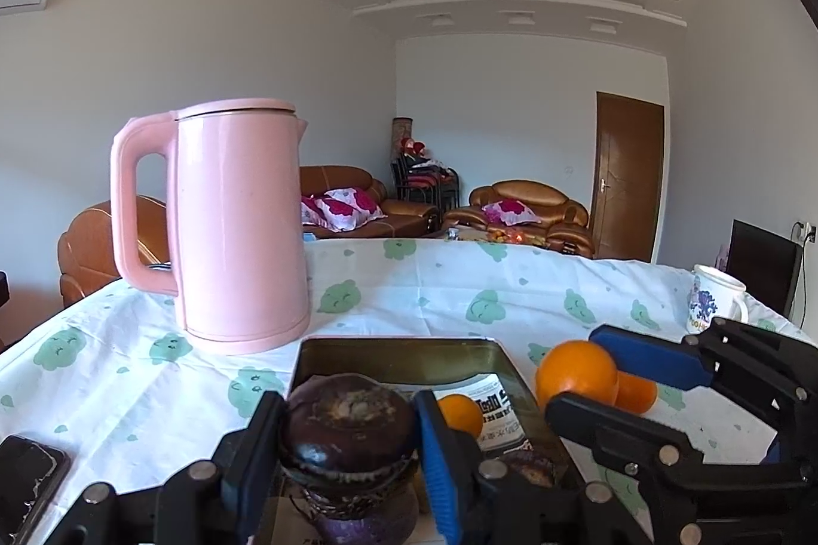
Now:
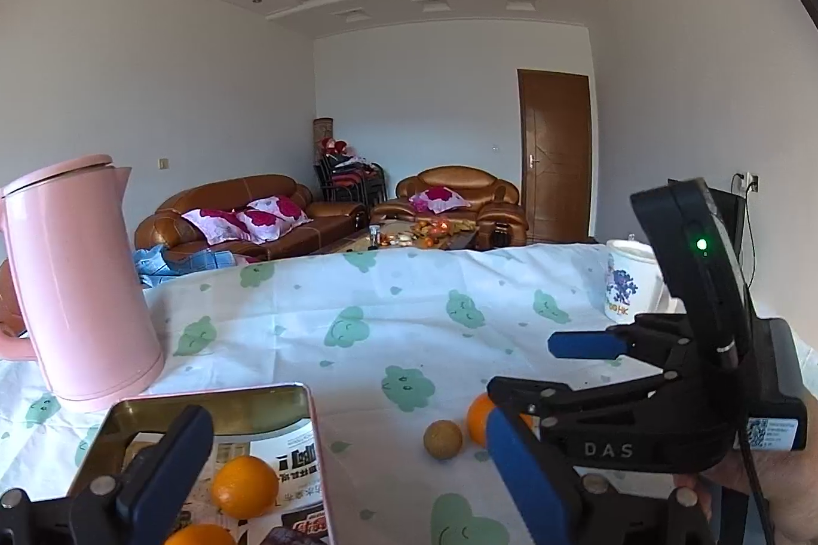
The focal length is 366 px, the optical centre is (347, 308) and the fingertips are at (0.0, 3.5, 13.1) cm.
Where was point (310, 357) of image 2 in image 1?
[457, 328]
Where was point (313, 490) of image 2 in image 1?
[504, 432]
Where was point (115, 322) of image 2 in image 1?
[281, 267]
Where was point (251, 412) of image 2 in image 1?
[424, 366]
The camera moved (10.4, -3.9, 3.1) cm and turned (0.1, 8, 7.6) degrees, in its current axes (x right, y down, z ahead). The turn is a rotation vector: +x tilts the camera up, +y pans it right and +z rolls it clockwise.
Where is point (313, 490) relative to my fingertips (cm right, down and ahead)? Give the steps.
Match in image 1: (504, 432)
Lens distortion: too large to triangulate
Depth by eye ≈ 20.0 cm
Right of the camera ≈ -2.0 cm
Down from the camera ≈ 11.0 cm
Offset = (right, down, depth) - fingertips = (-2.0, 11.0, 20.0) - (0.0, 3.5, 13.1) = (-2.0, 7.5, 6.9) cm
Is that point where the fingertips would close? no
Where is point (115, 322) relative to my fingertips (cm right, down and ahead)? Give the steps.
Match in image 1: (281, 267)
Lens distortion: too large to triangulate
Depth by eye ≈ 29.0 cm
Right of the camera ≈ -21.5 cm
Down from the camera ≈ 1.3 cm
Offset = (right, down, depth) - fingertips = (-21.5, 1.3, 29.0) - (0.0, 3.5, 13.1) = (-21.5, -2.2, 15.9) cm
Is that point where the fingertips would close? no
